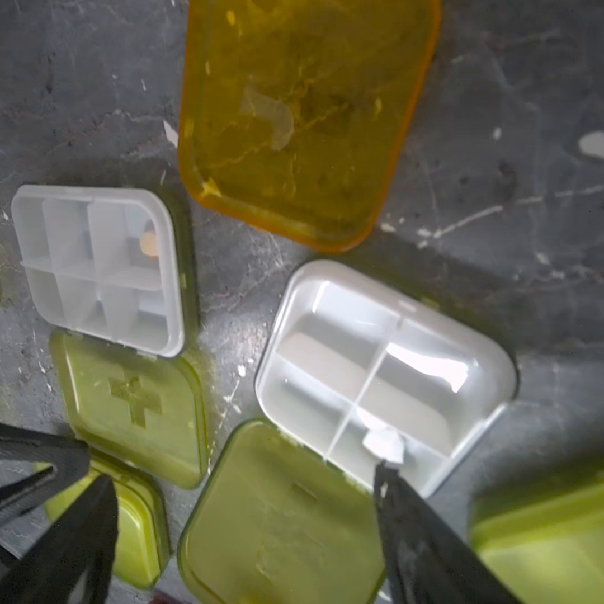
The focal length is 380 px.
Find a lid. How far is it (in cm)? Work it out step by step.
Pixel: (313, 31)
Edge pixels: (186, 42), (411, 115)
Size in pixels = sqrt((411 - 186)^2 + (115 - 42)^2) = 237 px
Actual size: about 7.4 cm
Depth = focal length * actual size / size in pixels = 380 * 7.4 / 237 = 11.9 cm
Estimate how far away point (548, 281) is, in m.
0.105
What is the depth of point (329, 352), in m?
0.142
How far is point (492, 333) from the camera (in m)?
0.116
